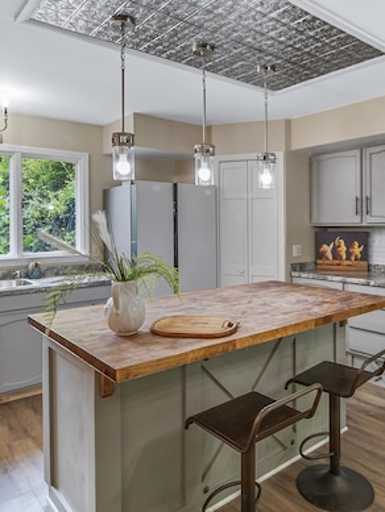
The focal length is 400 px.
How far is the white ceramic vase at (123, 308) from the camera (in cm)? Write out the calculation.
Opposite edges: (125, 281), (125, 336)
Real span ≈ 22.5 cm
Span in pixels = 336 - 281 = 55 px
Depth = focal length · real span / span in pixels = 400 · 22.5 / 55 = 163.6 cm
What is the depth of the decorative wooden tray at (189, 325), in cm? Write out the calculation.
Opposite edges: (150, 325), (238, 328)
Real span ≈ 38.1 cm
Span in pixels = √((238 - 150)² + (328 - 325)²) = 88 px
Depth = focal length · real span / span in pixels = 400 · 38.1 / 88 = 173.2 cm
